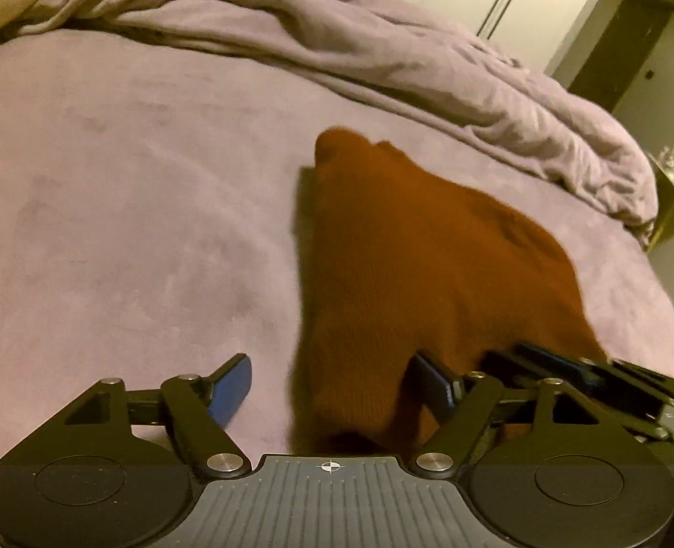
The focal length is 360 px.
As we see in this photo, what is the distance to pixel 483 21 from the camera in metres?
1.53

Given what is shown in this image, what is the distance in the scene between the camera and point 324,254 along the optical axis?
0.19 m

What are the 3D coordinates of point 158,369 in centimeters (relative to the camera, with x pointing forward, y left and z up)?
(15.5, 8.8, -4.7)

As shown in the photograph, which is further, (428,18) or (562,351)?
(428,18)

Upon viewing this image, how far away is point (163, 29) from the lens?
1.323ft

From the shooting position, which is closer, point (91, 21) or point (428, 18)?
point (91, 21)

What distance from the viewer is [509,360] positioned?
0.554ft

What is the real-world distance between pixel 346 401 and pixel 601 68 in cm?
400.1

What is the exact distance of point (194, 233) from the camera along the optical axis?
218 mm

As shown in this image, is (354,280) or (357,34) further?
(357,34)

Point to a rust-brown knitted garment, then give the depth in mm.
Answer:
(423,264), 182 mm

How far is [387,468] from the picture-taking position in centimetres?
6.1

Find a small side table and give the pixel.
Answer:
[670,197]

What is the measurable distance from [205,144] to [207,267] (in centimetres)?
13.9

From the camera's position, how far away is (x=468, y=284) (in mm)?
194

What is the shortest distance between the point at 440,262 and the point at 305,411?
108mm

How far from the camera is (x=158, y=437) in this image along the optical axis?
0.12 metres

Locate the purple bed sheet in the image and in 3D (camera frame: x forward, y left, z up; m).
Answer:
[115,206], at (0.205, 0.151, 0.046)

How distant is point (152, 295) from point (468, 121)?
0.52 meters

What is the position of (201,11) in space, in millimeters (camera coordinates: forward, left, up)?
(420, 213, 418)
